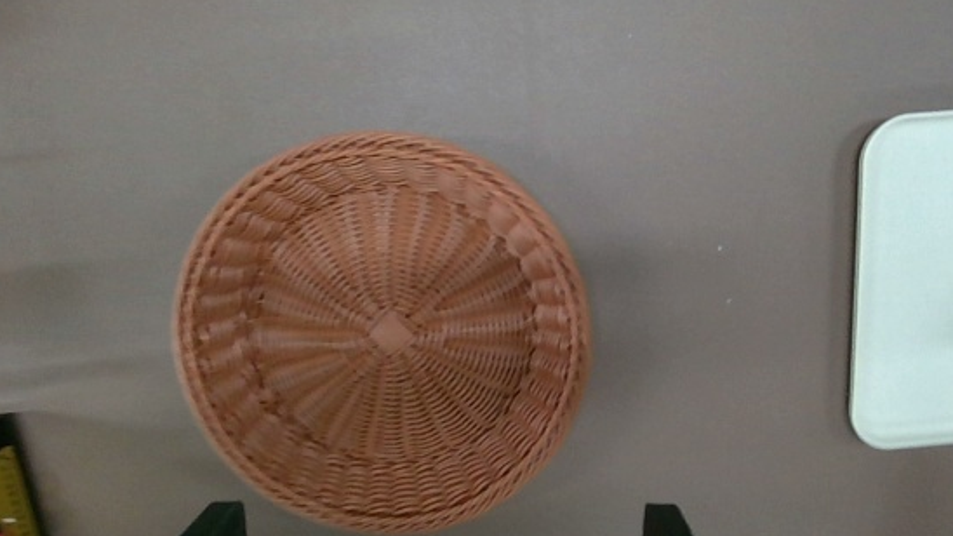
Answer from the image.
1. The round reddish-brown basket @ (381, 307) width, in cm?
about 29.0cm
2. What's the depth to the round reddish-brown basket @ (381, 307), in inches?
about 20.3in
